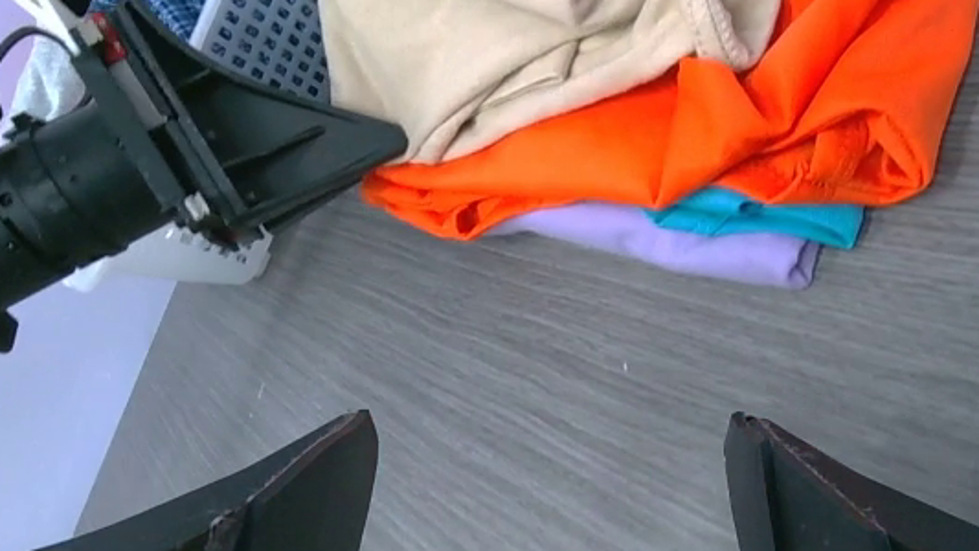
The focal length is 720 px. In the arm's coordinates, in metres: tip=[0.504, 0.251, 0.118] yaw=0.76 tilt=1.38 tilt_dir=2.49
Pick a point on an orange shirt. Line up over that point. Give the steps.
Orange shirt: at (840, 112)
Going straight down, the gripper lands at: (759, 517)
Gap right in the picture ~ 0.057 m
Gap up in the picture ~ 0.092 m
Picture right, in the arm's axes = (cos(yaw), sin(yaw)) = (cos(0.76), sin(0.76)) = (0.725, 0.689)
Picture up, in the arm's axes = (-sin(yaw), cos(yaw)) = (-0.689, 0.725)
Move = gap right * picture right + gap up * picture up = 0.057 * (0.725, 0.689) + 0.092 * (-0.689, 0.725) = (-0.022, 0.106) m
Goal = tip + move = (0.504, 0.251) + (-0.022, 0.106) = (0.482, 0.357) m
Distance to move = sqrt((-0.022)**2 + 0.106**2) = 0.108 m
Lined up before moving (within 0.02 m)? 0.108 >= 0.02, so no
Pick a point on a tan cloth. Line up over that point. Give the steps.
Tan cloth: at (476, 24)
Going straight down, the gripper lands at: (759, 517)
Gap right in the picture ~ -0.050 m
Gap up in the picture ~ 0.173 m
Picture right, in the arm's axes = (cos(yaw), sin(yaw)) = (cos(0.76), sin(0.76)) = (0.725, 0.689)
Picture up, in the arm's axes = (-sin(yaw), cos(yaw)) = (-0.689, 0.725)
Move = gap right * picture right + gap up * picture up = -0.050 * (0.725, 0.689) + 0.173 * (-0.689, 0.725) = (-0.155, 0.091) m
Goal = tip + move = (0.504, 0.251) + (-0.155, 0.091) = (0.349, 0.342) m
Distance to move = sqrt((-0.155)**2 + 0.091**2) = 0.180 m
Lined up before moving (within 0.02 m)? 0.180 >= 0.02, so no
